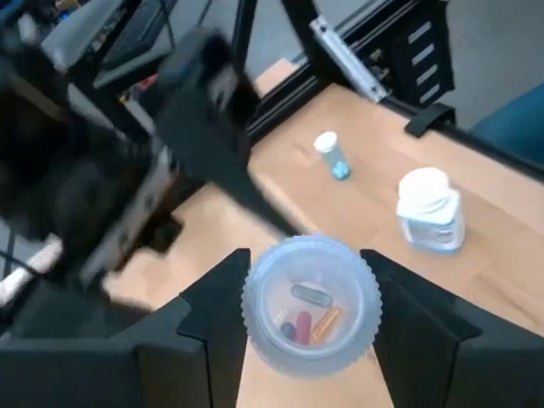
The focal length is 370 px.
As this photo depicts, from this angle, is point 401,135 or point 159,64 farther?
point 159,64

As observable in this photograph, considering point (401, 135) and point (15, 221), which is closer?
point (15, 221)

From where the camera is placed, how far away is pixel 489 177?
376 millimetres

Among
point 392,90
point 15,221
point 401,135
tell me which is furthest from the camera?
point 392,90

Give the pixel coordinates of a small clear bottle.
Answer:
[309, 305]

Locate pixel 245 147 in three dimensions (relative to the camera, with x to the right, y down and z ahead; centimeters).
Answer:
(-1.4, -2.9, 19.0)

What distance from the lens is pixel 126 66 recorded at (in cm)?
97.1

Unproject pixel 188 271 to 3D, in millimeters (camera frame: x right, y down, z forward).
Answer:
(-112, 91, 493)

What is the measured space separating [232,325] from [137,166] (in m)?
0.11

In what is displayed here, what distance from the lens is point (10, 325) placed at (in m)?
0.14

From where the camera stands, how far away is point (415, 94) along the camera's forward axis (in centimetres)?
68.3

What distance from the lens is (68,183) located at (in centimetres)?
15.5

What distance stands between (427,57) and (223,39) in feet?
1.96

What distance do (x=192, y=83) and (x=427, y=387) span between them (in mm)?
133

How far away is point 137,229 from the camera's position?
174mm

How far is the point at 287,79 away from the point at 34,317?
573mm

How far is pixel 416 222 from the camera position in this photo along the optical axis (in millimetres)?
323

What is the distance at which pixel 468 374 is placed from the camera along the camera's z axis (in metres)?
0.06
